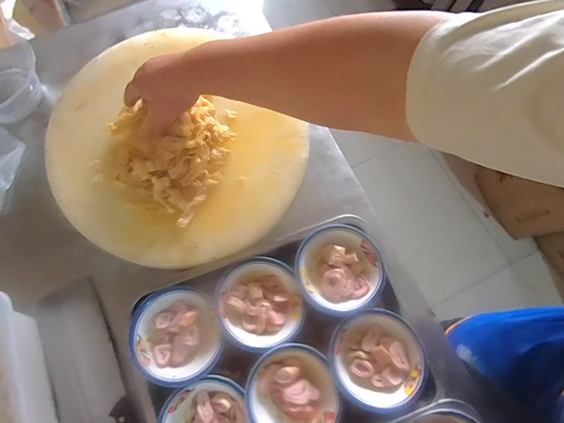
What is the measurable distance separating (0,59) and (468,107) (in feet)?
2.45

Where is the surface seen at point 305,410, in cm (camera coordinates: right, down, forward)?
(2.9, 26.7, 47.4)

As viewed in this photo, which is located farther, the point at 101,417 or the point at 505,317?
the point at 505,317

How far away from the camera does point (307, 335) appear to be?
0.53 m

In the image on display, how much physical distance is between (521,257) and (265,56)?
1382mm

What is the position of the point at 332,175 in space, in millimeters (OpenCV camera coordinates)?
(85, -62, 609)

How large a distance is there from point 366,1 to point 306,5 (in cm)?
29.4

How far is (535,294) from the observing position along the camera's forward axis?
1.36m

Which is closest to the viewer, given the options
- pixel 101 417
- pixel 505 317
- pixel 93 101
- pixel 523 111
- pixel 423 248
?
pixel 523 111

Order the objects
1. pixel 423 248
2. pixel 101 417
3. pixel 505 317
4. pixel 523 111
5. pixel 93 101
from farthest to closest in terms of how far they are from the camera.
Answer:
1. pixel 423 248
2. pixel 505 317
3. pixel 93 101
4. pixel 101 417
5. pixel 523 111

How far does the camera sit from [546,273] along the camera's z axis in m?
1.33

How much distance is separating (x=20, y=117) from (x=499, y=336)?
881 millimetres

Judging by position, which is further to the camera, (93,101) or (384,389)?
(93,101)

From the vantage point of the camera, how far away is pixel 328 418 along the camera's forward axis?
47.0 cm

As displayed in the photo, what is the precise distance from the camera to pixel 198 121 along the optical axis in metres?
0.50

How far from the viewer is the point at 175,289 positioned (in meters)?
0.50

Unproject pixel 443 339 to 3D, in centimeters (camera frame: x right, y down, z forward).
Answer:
(23.6, 19.0, 54.2)

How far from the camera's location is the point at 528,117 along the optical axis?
0.21m

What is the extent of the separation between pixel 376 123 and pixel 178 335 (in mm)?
381

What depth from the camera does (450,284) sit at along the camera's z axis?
1464 millimetres

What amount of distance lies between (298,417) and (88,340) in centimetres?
34.6

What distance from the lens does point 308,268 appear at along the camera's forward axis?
0.54 m

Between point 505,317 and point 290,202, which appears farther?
point 505,317
